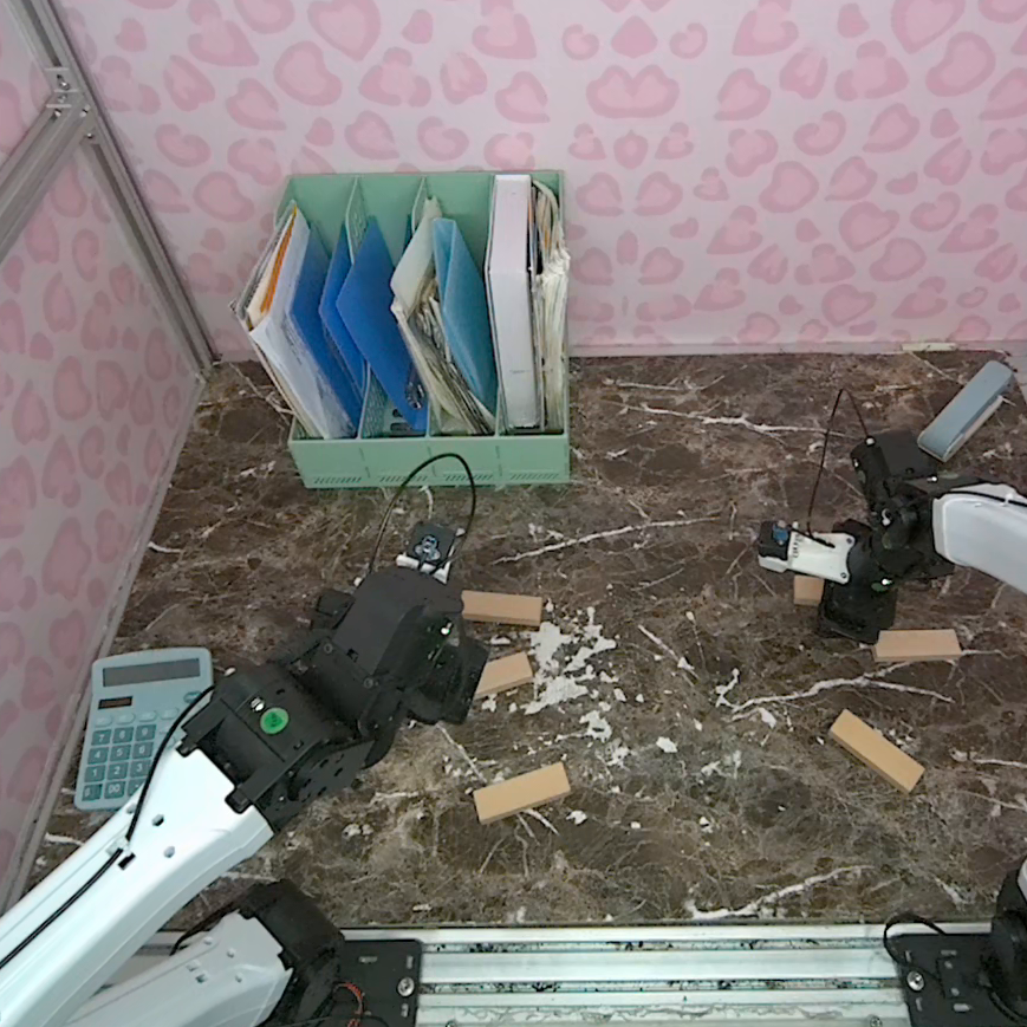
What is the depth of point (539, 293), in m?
0.954
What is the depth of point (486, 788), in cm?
85.6
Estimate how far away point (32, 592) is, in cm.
91.3
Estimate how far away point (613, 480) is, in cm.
109.8
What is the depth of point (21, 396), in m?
0.899
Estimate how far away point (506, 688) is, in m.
0.925
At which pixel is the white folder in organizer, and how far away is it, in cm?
(512, 292), 96.1 cm
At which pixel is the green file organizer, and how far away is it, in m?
(401, 329), 0.972 m
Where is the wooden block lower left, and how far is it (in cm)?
(547, 785), 85.8 cm
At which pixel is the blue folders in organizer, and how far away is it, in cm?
(353, 326), 100.8 cm
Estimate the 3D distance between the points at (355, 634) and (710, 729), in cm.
47.3
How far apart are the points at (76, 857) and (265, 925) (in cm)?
24.3
